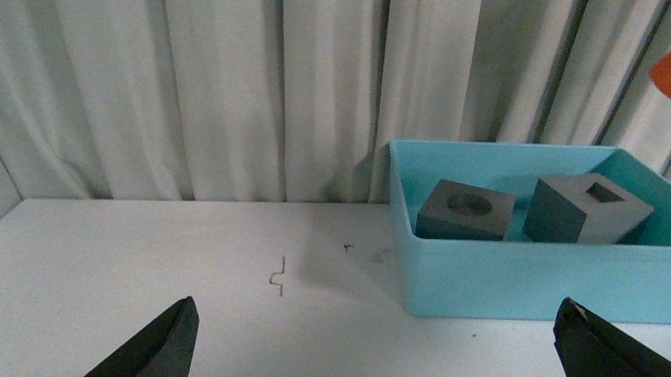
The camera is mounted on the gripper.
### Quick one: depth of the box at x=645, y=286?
42.5 centimetres

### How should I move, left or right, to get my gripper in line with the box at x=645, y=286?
right

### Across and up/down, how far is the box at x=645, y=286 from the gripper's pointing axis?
30.1 centimetres to the right, 20.7 centimetres down

